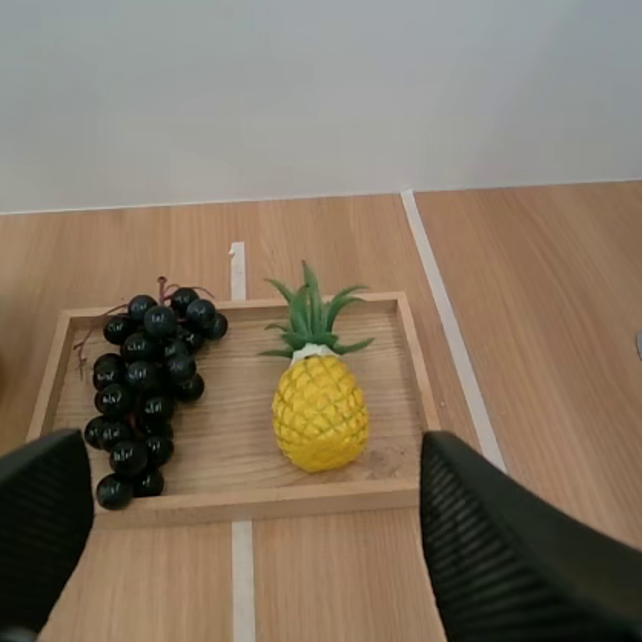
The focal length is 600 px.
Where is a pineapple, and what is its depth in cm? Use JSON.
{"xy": [320, 403], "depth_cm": 34.0}
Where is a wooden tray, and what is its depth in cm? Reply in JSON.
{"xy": [228, 472], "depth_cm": 37.2}
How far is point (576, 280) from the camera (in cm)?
50.2
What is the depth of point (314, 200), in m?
0.57
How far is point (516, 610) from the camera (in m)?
0.07
